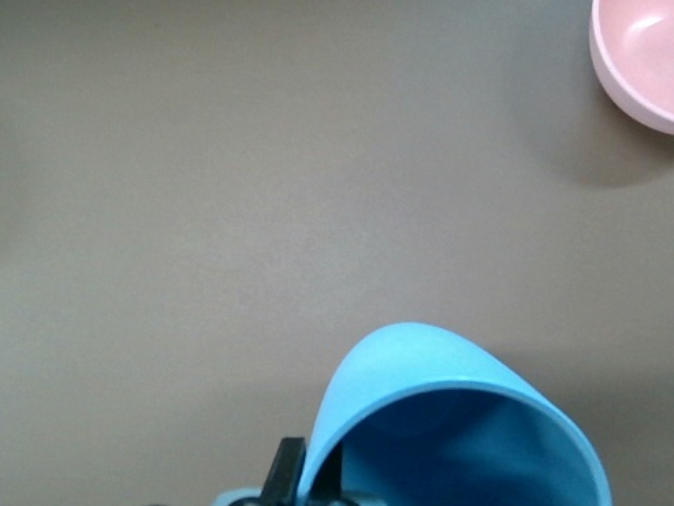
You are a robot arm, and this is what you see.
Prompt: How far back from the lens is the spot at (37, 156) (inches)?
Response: 15.8

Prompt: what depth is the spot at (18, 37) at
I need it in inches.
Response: 16.3

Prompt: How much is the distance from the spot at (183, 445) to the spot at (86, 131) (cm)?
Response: 23.8

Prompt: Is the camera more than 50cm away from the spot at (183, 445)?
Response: No.

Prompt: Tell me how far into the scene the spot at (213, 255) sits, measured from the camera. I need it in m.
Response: 0.370

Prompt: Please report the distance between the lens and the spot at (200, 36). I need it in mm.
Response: 392

